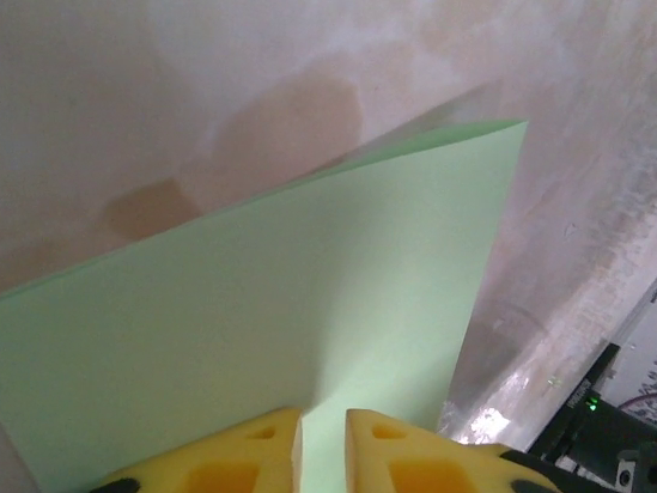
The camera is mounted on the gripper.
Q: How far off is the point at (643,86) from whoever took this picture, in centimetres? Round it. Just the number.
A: 18
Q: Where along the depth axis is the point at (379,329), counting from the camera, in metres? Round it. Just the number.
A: 0.10
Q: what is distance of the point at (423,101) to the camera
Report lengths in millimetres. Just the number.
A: 83
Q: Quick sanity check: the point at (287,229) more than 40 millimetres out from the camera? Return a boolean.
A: true
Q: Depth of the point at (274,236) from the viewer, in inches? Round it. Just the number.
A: 3
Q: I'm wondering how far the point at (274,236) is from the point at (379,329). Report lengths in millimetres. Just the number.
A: 42
